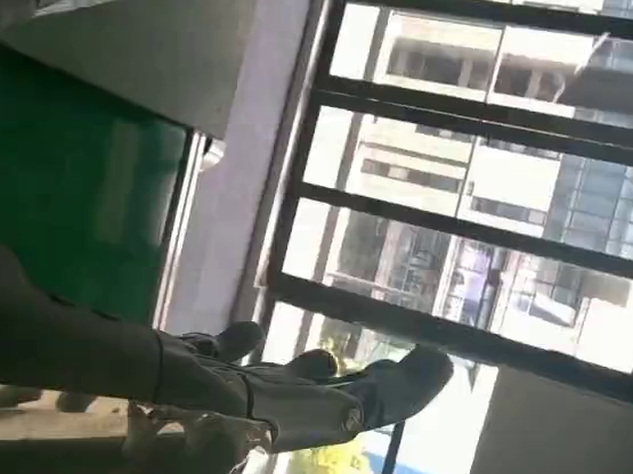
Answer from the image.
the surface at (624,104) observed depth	204.5 cm
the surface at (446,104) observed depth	223.2 cm
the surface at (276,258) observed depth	242.7 cm
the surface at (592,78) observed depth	208.4 cm
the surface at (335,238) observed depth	235.5 cm
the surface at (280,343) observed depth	240.6 cm
